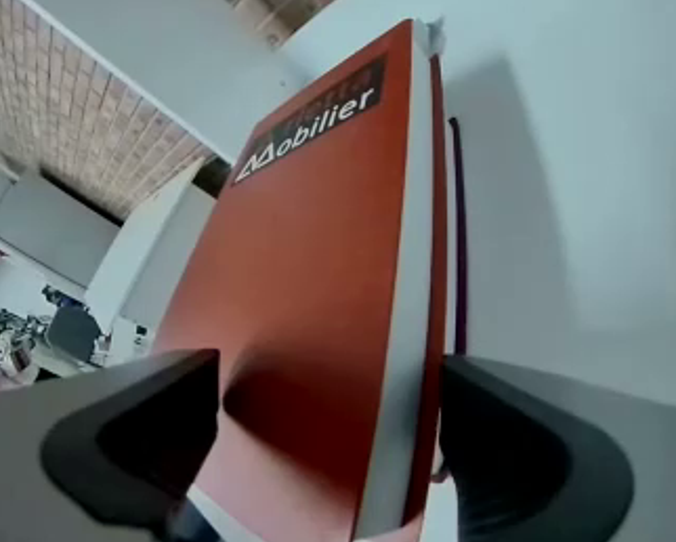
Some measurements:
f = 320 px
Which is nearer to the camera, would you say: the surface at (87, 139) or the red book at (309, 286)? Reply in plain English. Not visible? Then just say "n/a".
Between the surface at (87, 139) and the red book at (309, 286), the lens is nearest to the red book at (309, 286).
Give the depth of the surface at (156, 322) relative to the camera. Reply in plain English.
The distance between the lens and the surface at (156, 322) is 0.836 m.
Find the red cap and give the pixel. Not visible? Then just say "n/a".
n/a
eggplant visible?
No
